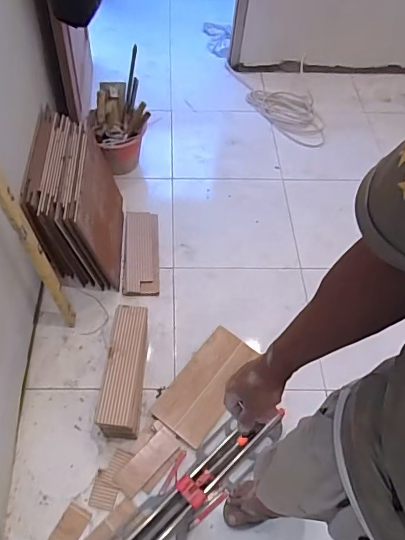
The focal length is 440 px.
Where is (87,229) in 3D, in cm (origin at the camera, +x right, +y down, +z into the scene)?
(-37.5, -12.8, 140.0)

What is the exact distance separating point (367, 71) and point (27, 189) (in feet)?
6.907

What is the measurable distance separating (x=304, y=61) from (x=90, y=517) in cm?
243.1

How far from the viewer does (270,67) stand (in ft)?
8.358

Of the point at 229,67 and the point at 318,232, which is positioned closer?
the point at 318,232

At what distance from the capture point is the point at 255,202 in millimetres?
1995

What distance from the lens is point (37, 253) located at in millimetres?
1221

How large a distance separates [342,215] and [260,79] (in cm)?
102.1

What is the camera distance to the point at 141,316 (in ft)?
4.606

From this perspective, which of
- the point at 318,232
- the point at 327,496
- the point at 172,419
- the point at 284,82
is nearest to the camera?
the point at 327,496

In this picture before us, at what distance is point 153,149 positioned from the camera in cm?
212.3

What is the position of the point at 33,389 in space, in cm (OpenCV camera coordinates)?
(-55.2, 38.9, 135.3)

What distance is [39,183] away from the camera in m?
1.383

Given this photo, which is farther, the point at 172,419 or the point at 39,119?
the point at 39,119

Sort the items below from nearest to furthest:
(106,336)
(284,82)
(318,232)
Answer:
(106,336)
(318,232)
(284,82)

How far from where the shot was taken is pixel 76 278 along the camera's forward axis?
1.642 metres

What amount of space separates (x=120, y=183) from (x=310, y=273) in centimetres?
89.3

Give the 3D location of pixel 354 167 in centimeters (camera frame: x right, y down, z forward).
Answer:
(69.5, -46.5, 213.5)

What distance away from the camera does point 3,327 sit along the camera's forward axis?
3.995 ft

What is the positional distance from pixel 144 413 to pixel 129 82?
53.59 inches

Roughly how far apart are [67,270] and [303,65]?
5.895 feet

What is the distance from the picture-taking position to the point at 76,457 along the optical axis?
1.265 metres

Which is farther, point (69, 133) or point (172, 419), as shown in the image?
point (69, 133)
